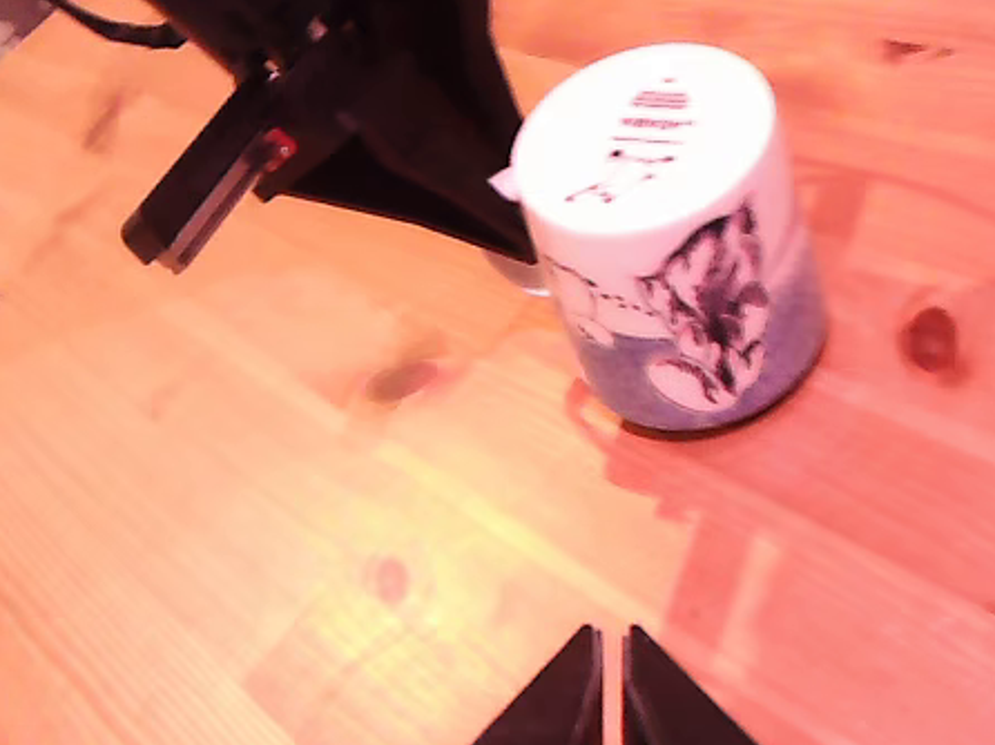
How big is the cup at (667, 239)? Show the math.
Physical size: about 11.1 cm
Endpoints: (620, 52), (715, 426)
Size in pixels = sqrt((715 - 620)^2 + (426 - 52)^2) = 386 px
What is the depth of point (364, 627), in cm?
32.6
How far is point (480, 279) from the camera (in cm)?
40.0
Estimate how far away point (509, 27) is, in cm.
49.4
